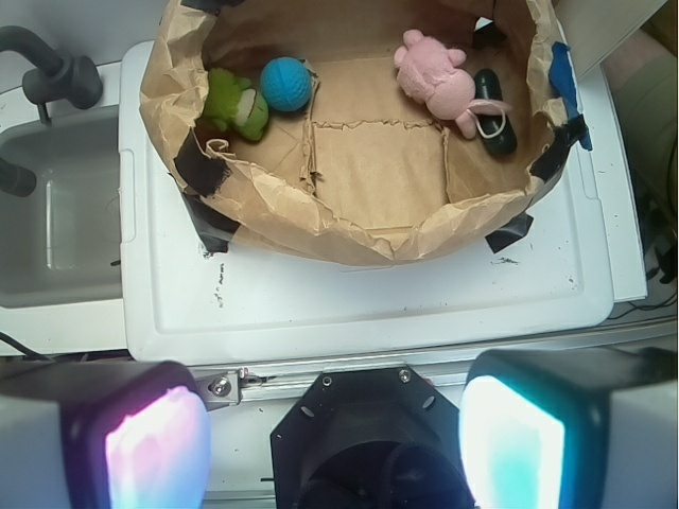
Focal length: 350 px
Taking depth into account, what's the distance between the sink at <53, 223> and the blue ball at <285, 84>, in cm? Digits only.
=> 32.8
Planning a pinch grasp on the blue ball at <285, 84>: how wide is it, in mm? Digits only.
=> 40
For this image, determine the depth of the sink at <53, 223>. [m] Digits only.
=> 0.390
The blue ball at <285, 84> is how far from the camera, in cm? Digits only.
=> 26.2
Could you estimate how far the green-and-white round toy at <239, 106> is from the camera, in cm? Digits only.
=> 27.1
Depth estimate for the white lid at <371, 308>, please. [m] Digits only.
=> 0.286
